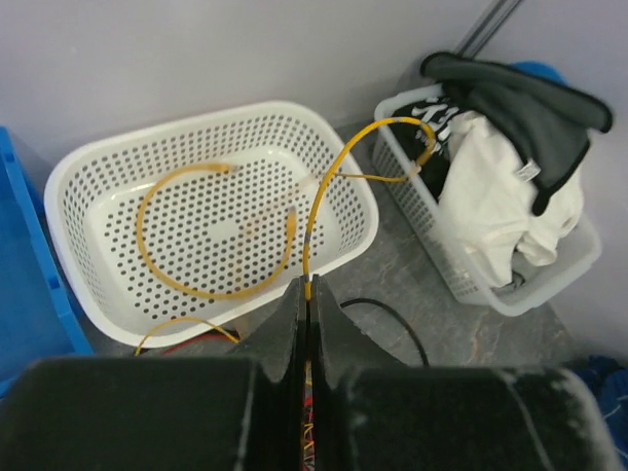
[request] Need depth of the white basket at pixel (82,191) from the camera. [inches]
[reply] That's 17.9 inches.
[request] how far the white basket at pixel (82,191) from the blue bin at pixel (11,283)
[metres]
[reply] It comes to 0.123 metres.
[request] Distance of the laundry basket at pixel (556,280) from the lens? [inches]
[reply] 21.8 inches from the camera.
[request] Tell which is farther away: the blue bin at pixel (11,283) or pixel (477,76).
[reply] Pixel (477,76) lies farther out.
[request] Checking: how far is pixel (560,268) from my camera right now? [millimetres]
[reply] About 582 millimetres.
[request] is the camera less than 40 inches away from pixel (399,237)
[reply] Yes
